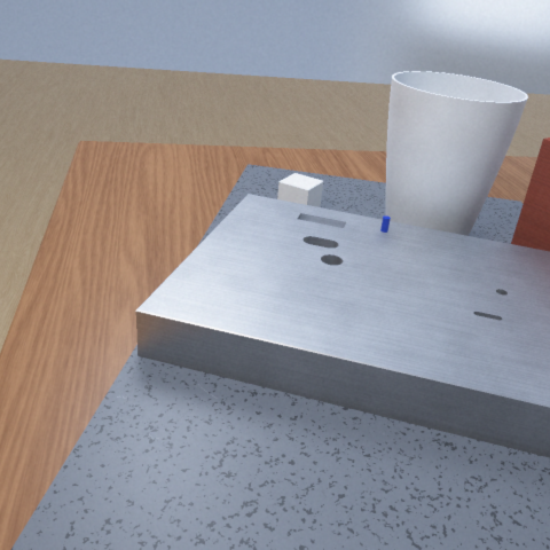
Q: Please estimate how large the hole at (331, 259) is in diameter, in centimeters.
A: 1.3 cm
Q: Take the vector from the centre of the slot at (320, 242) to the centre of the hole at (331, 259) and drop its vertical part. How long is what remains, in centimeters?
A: 2.3 cm
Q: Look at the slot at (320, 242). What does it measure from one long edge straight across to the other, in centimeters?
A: 1.2 cm
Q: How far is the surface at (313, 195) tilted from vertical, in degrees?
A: 1°
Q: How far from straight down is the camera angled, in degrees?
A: 61°
